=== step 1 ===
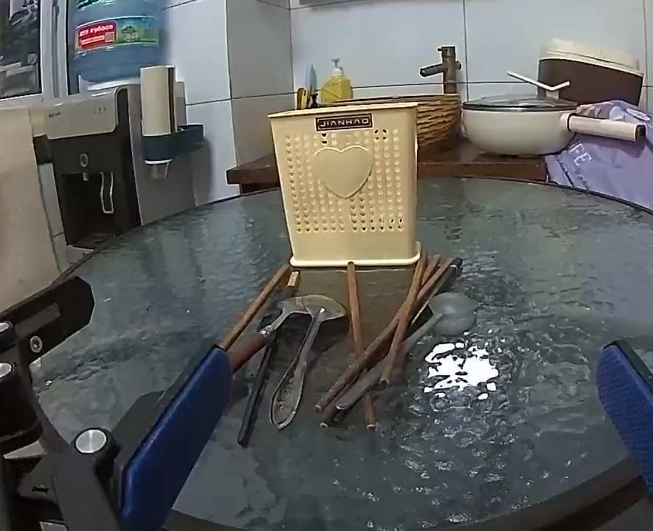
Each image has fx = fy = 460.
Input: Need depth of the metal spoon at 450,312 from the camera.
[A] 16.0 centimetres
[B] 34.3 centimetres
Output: [B] 34.3 centimetres
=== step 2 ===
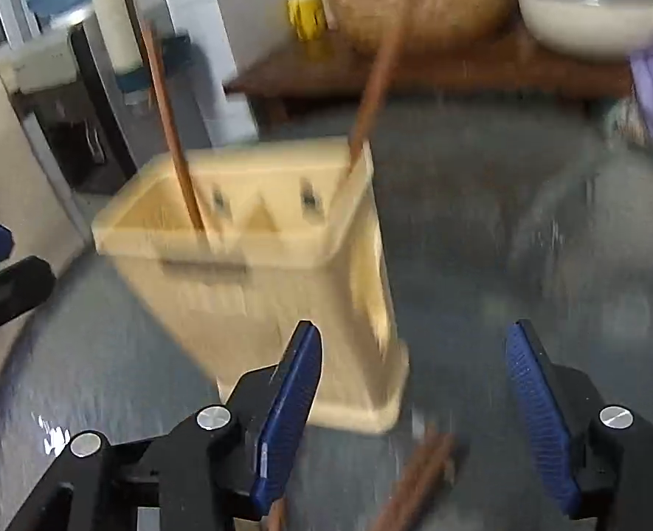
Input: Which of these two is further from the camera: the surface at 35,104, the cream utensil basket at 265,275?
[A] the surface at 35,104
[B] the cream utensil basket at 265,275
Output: [A] the surface at 35,104
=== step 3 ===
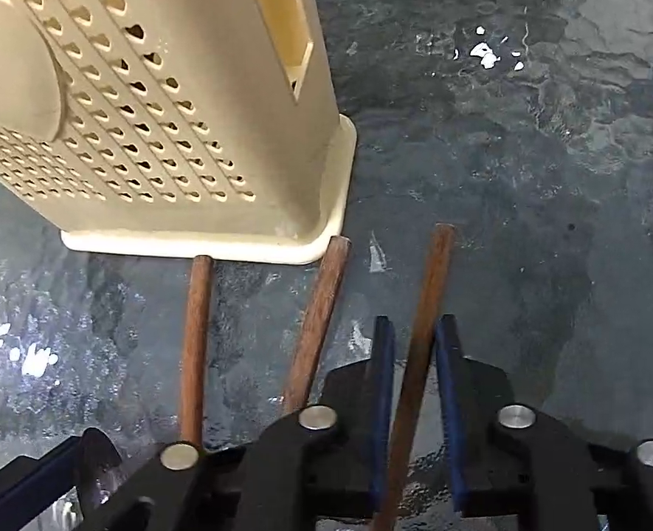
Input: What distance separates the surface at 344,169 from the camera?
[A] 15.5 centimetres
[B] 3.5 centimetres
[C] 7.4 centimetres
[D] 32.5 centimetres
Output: [A] 15.5 centimetres
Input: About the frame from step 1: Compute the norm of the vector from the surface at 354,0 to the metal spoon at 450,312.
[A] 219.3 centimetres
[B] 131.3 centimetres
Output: [B] 131.3 centimetres
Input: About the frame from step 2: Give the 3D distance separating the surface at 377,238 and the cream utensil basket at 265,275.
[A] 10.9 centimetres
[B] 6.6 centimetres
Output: [B] 6.6 centimetres
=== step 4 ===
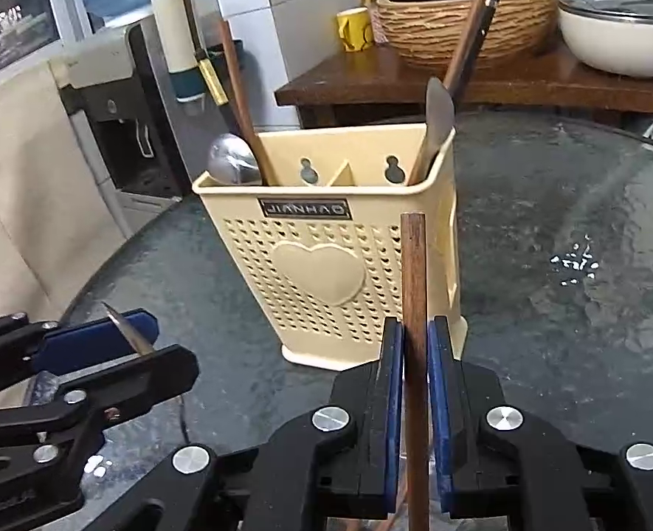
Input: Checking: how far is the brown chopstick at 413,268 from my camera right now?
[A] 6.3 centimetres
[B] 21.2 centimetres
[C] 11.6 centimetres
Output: [C] 11.6 centimetres
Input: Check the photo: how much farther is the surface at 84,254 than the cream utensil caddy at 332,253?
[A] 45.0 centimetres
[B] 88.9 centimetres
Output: [B] 88.9 centimetres
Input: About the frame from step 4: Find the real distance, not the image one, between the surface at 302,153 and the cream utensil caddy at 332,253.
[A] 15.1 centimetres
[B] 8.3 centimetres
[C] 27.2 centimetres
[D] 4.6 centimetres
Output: [B] 8.3 centimetres
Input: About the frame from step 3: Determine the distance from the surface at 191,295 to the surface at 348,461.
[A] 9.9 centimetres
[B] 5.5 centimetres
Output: [A] 9.9 centimetres
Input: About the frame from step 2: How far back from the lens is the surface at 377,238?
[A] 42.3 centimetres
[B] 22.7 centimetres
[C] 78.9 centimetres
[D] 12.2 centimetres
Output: [B] 22.7 centimetres
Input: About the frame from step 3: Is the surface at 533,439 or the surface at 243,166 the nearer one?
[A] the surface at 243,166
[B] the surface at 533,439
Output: [B] the surface at 533,439
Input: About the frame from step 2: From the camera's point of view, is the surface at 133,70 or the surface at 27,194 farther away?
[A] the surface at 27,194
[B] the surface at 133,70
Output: [A] the surface at 27,194
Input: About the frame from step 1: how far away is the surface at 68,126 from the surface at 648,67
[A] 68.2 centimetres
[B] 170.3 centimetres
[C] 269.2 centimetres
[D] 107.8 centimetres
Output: [B] 170.3 centimetres
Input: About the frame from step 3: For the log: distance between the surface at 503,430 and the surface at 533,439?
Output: 0.6 centimetres.
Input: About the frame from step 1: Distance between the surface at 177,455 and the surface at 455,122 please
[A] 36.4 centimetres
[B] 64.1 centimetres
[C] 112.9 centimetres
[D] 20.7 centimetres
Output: [C] 112.9 centimetres
